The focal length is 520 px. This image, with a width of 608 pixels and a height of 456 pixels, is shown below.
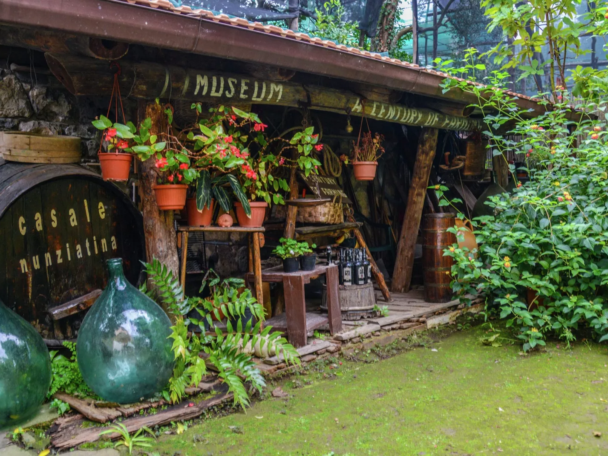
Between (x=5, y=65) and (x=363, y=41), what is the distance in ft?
26.3

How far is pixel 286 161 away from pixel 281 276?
1475 millimetres

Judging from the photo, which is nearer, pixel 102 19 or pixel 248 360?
pixel 102 19

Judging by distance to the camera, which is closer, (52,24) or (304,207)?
(52,24)

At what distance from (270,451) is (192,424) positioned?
568 mm

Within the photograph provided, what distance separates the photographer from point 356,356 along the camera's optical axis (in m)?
4.48

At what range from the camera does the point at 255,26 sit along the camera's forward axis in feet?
10.8

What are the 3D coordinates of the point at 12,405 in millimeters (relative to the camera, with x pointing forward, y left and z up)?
(2766, 1558, -948)

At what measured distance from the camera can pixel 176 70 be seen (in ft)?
11.5

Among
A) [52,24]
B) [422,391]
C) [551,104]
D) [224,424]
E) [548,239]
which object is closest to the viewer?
[52,24]

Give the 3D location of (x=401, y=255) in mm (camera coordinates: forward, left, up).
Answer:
(6450, -1186, -341)

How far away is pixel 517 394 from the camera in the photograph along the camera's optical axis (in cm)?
361

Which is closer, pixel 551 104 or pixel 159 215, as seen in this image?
pixel 159 215

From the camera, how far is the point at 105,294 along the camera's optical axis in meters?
3.07

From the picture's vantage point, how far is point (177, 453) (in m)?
2.70

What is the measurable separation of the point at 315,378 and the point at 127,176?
200 cm

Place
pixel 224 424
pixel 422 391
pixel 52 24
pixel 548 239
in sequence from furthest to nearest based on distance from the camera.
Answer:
pixel 548 239 > pixel 422 391 > pixel 224 424 > pixel 52 24

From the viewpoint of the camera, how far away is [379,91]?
206 inches

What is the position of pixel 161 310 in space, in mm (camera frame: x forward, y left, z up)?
(3211, 880, -511)

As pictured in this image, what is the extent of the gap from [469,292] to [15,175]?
4.02 metres

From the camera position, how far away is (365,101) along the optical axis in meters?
5.05

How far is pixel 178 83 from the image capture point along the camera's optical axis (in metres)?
3.52

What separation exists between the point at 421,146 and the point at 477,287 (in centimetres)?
203
